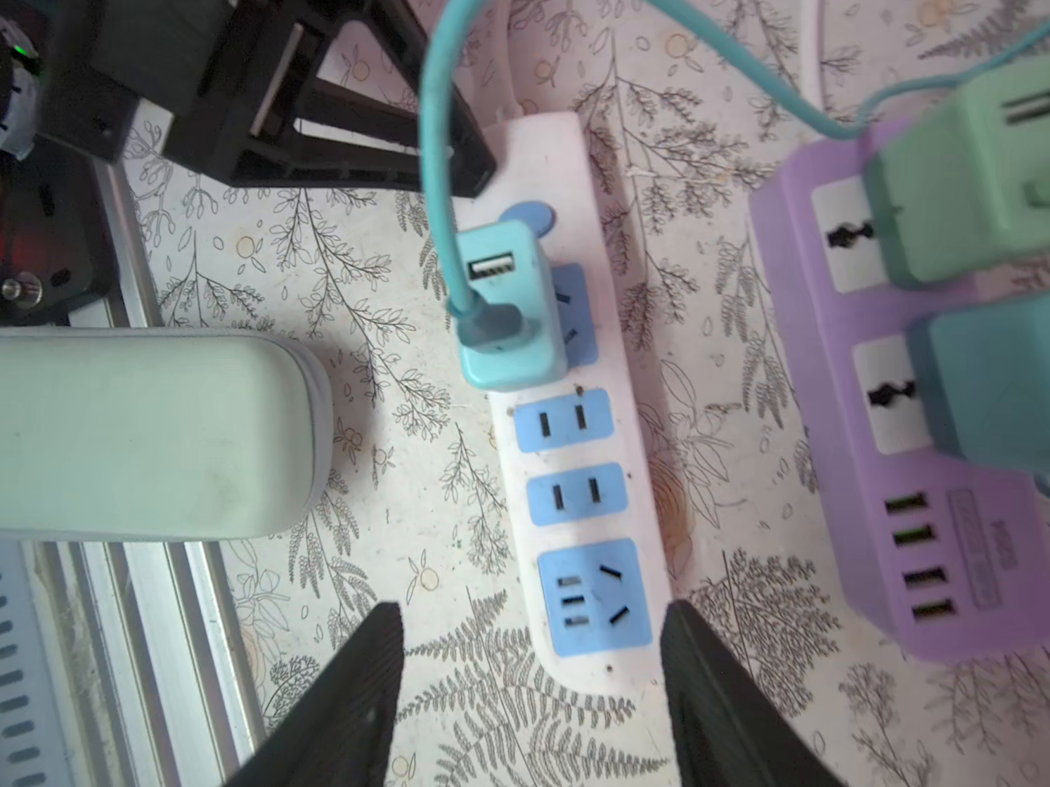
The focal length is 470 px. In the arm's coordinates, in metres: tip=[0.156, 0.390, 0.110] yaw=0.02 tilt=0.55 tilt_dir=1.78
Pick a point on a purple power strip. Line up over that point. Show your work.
Purple power strip: pixel (814, 318)
Spot straight below the gripper: (550, 533)
Gap right in the picture ≈ 0.087 m
Gap up in the picture ≈ 0.068 m
Picture right, in the arm's axes = (cos(yaw), sin(yaw)) = (cos(0.02), sin(0.02)) = (1.000, 0.020)
Picture up, in the arm's axes = (-sin(yaw), cos(yaw)) = (-0.020, 1.000)
Move = gap right · picture right + gap up · picture up = 0.087 · (1.000, 0.020) + 0.068 · (-0.020, 1.000) = (0.086, 0.070) m
Goal = tip + move = (0.156, 0.390) + (0.086, 0.070) = (0.242, 0.460) m
Distance to move = √(0.086² + 0.070²) = 0.111 m
Lined up already (within 0.02 m)? 0.111 ≥ 0.02, so no
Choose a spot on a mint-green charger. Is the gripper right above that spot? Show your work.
Mint-green charger: pixel (990, 171)
Spot straight below the gripper: (550, 533)
Gap right in the picture ≈ 0.105 m
Gap up in the picture ≈ 0.092 m
Picture right, in the arm's axes = (cos(yaw), sin(yaw)) = (cos(0.02), sin(0.02)) = (1.000, 0.020)
Picture up, in the arm's axes = (-sin(yaw), cos(yaw)) = (-0.020, 1.000)
Move = gap right · picture right + gap up · picture up = 0.105 · (1.000, 0.020) + 0.092 · (-0.020, 1.000) = (0.103, 0.094) m
Goal = tip + move = (0.156, 0.390) + (0.103, 0.094) = (0.259, 0.484) m
Distance to move = √(0.103² + 0.094²) = 0.139 m
Lined up (within 0.02 m)? 0.139 ≥ 0.02, so no
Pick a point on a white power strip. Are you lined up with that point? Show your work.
White power strip: pixel (559, 157)
Spot straight below the gripper: (550, 533)
Gap right in the picture ≈ 0.004 m
Gap up in the picture ≈ 0.124 m
Picture right, in the arm's axes = (cos(yaw), sin(yaw)) = (cos(0.02), sin(0.02)) = (1.000, 0.020)
Picture up, in the arm's axes = (-sin(yaw), cos(yaw)) = (-0.020, 1.000)
Move = gap right · picture right + gap up · picture up = 0.004 · (1.000, 0.020) + 0.124 · (-0.020, 1.000) = (0.002, 0.124) m
Goal = tip + move = (0.156, 0.390) + (0.002, 0.124) = (0.158, 0.514) m
Distance to move = √(0.002² + 0.124²) = 0.124 m
Lined up (within 0.02 m)? 0.124 ≥ 0.02, so no
